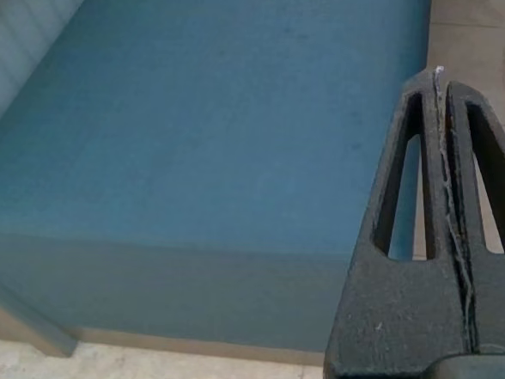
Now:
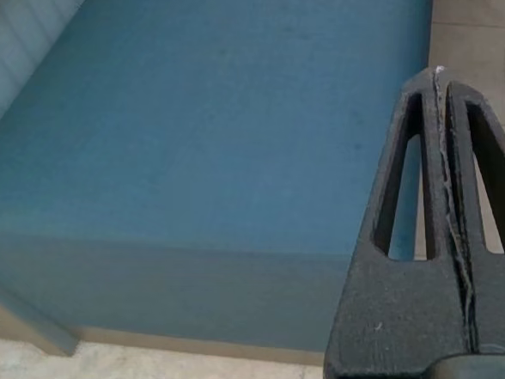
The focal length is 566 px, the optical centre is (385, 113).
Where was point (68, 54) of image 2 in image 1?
[66, 55]
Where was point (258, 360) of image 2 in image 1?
[257, 361]
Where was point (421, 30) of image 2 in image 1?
[419, 30]
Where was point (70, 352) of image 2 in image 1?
[69, 353]
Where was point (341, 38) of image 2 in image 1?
[339, 38]
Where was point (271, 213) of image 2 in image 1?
[270, 213]
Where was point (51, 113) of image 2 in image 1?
[50, 114]
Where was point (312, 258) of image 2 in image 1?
[310, 258]
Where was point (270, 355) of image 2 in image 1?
[270, 355]
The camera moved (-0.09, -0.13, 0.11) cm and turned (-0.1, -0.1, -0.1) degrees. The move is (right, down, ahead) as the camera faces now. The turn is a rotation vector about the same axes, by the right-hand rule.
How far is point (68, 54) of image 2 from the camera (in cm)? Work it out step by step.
In image 1: (66, 55)
Lens distortion: small
Without the rotation = (66, 55) rotated by (0.1, 0.1, 0.1) degrees = (67, 54)
Parallax in x = 67 - 68 = -1 px, too small to triangulate
Depth by eye ≈ 76.8 cm
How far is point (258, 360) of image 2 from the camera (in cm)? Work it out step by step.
In image 1: (257, 361)
Lens distortion: small
Without the rotation = (257, 361) rotated by (0.1, 0.1, 0.1) degrees = (258, 360)
Parallax in x = 258 - 258 = 0 px, too small to triangulate
Depth by eye ≈ 93.4 cm
